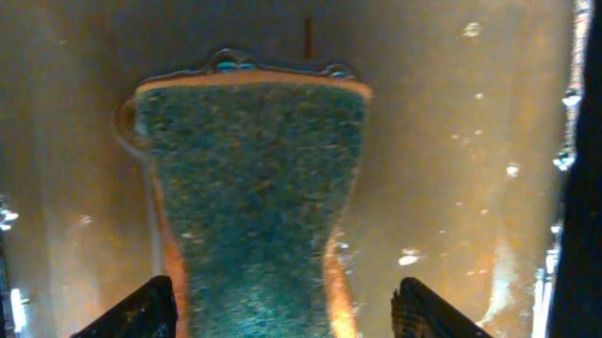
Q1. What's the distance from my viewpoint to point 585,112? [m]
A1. 0.123m

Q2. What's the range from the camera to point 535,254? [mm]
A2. 137mm

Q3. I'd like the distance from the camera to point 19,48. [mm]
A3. 96mm

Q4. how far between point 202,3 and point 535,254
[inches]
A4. 5.3in

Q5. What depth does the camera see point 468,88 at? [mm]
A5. 120mm

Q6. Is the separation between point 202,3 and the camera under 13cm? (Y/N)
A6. Y

